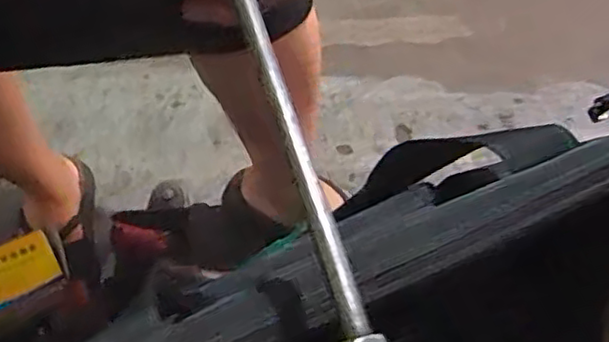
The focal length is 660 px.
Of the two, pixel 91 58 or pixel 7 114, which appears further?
pixel 7 114

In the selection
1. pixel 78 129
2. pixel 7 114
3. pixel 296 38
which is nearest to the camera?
pixel 296 38

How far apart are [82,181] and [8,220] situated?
0.135 metres

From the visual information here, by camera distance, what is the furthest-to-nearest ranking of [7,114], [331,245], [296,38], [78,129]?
[78,129]
[7,114]
[296,38]
[331,245]

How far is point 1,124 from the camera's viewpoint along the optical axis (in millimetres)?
720

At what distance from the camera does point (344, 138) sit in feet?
3.480

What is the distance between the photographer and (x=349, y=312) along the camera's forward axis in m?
0.212

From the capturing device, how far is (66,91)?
1039 millimetres

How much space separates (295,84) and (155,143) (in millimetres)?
434

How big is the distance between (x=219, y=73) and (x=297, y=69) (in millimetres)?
73

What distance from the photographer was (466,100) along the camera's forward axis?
102.6 centimetres

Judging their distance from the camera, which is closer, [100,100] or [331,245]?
[331,245]

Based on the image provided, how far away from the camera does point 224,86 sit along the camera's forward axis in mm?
635

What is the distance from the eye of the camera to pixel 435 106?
1030mm

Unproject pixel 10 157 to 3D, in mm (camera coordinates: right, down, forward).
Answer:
(-328, -14, 729)

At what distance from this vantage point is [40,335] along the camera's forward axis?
31.07 inches

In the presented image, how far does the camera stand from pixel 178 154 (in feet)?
3.256

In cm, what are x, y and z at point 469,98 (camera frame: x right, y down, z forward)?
(24.9, -10.9, 102.3)

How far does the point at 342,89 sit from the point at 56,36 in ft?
1.678

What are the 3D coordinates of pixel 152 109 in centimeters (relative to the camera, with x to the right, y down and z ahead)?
(-23.8, -9.5, 103.1)

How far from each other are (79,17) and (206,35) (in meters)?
0.126

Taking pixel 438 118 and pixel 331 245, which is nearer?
pixel 331 245

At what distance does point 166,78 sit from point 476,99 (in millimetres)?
483
